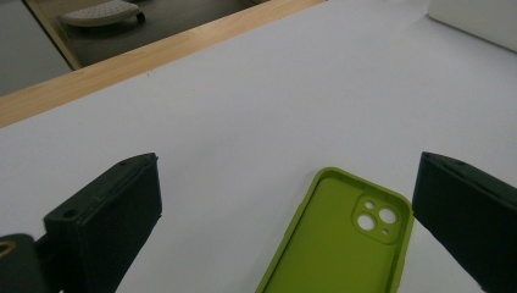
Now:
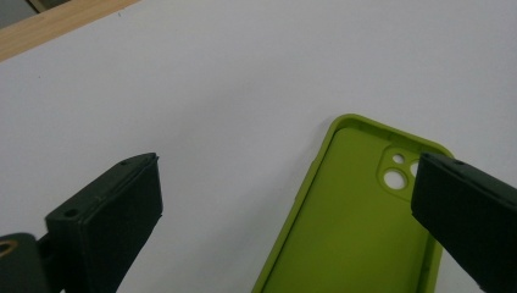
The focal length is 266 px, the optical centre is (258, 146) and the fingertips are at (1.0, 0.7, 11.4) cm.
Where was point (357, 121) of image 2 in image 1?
[337, 173]
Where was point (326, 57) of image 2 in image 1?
[314, 119]
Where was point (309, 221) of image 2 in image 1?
[295, 253]
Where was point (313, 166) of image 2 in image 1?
[301, 208]
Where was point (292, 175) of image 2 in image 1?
[282, 214]
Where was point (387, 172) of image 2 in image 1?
[360, 216]
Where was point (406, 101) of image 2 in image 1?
[378, 158]
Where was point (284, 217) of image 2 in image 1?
[275, 249]
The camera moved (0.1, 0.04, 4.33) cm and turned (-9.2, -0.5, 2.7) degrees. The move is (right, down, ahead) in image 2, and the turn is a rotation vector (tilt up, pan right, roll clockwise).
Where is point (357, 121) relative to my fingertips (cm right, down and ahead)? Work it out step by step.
Match in image 1: (337, 173)
Lens distortion: small, but the shift is too small to rely on once the turn is undone
Estimated depth ~ 17.7 cm
Right of the camera = (x - centre x) * depth / focal length = (357 - 258) * 17.7 / 266 = 6.6 cm
Down from the camera = (y - centre y) * depth / focal length = (121 - 146) * 17.7 / 266 = -1.7 cm
From the fingertips = (right, down, depth) - fingertips = (6.6, -1.7, 17.7) - (1.0, 0.7, 11.4) = (5.6, -2.4, 6.3) cm
Between the fingers? no
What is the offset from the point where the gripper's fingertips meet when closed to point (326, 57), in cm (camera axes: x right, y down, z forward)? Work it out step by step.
Match in image 1: (314, 119)
Lens distortion: small
Corrected for the turn = (314, 119) rotated by (9.2, 0.5, -2.7) degrees = (316, 72)
Shift in y = 72 - 57 = 15 px
Pixels from centre = 72 - 146 = -74 px
Depth = (focal length * move down - pixels from centre * move ahead) / shift = (266 * 0.04 - (-74) * 4.33) / 15 = (10.64 - (-320.42)) / 15 = 331.06 / 15 = 22.1 cm
Right of the camera = (x - centre x) * depth / focal length = (326 - 258) * 22.1 / 266 = 5.6 cm
Down from the camera = (y - centre y) * depth / focal length = (57 - 146) * 22.1 / 266 = -7.4 cm
From the fingertips = (right, down, depth) - fingertips = (5.6, -7.4, 22.1) - (1.0, 0.7, 11.4) = (4.6, -8.1, 10.7) cm
Between the fingers? no
